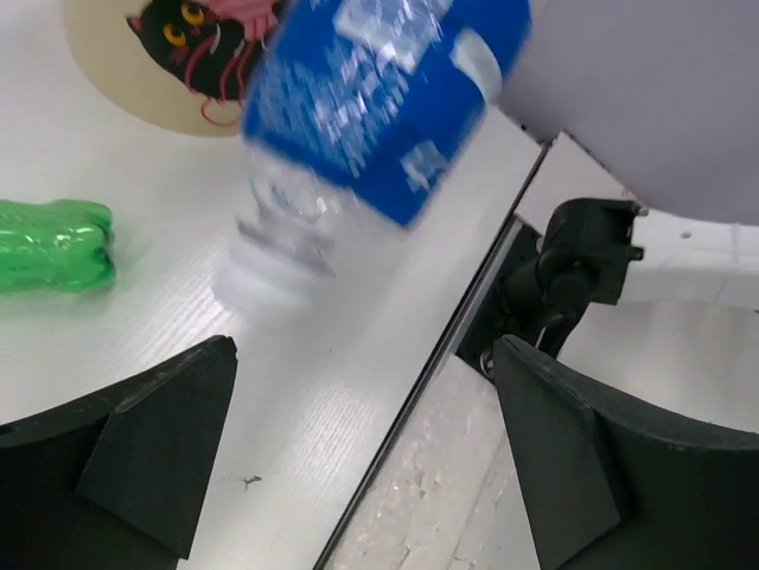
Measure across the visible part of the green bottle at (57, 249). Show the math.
True size ≈ 5.6 cm
Edge pixels: (57, 201), (57, 287)
Size in the image = 287 − 201 = 86 px
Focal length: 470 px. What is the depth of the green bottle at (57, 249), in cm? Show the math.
Depth = focal length × true size ÷ size in the image = 470 × 5.6 ÷ 86 = 30.6 cm
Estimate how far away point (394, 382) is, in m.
0.41
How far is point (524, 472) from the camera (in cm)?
12.0
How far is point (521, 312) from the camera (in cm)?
45.9
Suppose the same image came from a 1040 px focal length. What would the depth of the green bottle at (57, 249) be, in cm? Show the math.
Depth = focal length × true size ÷ size in the image = 1040 × 5.6 ÷ 86 = 67.7 cm
